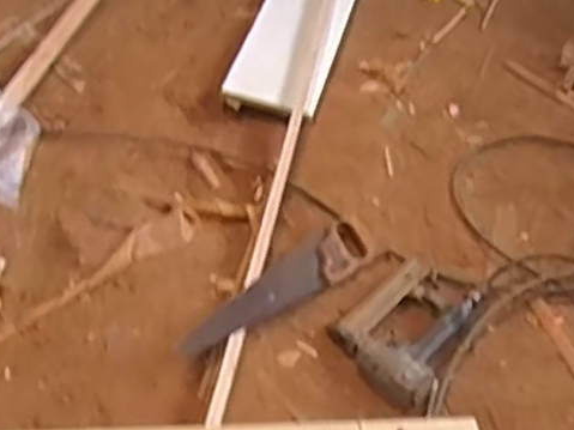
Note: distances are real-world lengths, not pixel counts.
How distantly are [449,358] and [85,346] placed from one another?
519 mm

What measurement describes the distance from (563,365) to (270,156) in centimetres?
58.3

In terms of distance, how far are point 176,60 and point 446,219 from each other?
61.2 centimetres

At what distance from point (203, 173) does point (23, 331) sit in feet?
1.377

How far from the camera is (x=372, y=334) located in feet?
3.692

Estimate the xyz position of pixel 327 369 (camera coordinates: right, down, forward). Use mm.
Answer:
(57, 218, 1108)

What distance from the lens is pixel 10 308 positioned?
1.127 m

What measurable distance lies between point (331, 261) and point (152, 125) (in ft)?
1.510

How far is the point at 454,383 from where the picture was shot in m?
1.113

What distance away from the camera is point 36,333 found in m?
1.073

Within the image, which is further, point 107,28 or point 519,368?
point 107,28

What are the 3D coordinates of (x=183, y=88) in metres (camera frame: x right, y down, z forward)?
(-0.195, -0.239, 1.479)

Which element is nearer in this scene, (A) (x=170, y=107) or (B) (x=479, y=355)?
(B) (x=479, y=355)

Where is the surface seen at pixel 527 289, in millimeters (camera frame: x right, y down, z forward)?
(372, 115, 1235)

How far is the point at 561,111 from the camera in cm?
159.1

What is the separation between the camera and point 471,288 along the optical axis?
4.040 ft

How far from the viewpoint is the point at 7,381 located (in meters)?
1.035

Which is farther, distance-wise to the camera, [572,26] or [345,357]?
[572,26]

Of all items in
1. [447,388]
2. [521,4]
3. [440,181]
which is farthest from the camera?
[521,4]

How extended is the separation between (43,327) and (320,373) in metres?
0.401

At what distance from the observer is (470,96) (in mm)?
1618

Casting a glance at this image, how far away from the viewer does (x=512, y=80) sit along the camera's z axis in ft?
5.389

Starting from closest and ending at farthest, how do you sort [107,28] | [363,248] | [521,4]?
[363,248], [107,28], [521,4]
